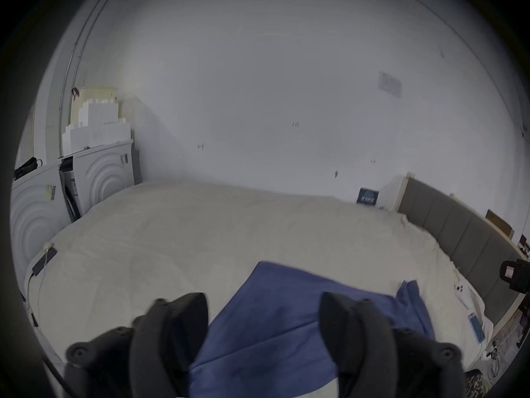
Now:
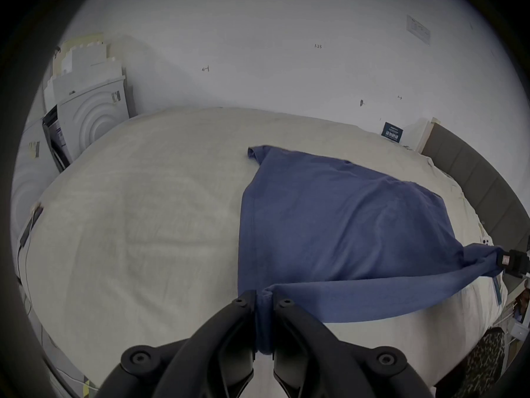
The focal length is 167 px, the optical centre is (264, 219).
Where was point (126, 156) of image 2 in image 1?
[130, 231]
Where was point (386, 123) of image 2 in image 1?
[361, 189]
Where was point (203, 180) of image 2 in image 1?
[185, 268]
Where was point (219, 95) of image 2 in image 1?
[211, 172]
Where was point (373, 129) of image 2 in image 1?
[349, 197]
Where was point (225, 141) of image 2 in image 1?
[206, 230]
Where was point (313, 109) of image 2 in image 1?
[292, 185]
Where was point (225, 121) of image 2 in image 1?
[211, 205]
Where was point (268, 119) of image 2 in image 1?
[248, 202]
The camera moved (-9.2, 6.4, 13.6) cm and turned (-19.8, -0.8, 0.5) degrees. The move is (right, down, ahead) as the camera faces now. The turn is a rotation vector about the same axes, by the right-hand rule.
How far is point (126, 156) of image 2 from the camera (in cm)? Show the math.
Match in image 1: (130, 231)
Lens distortion: too large to triangulate
Depth by eye ≈ 36.9 cm
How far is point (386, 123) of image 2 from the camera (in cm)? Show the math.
Match in image 1: (361, 189)
Lens distortion: too large to triangulate
Depth by eye ≈ 81.7 cm
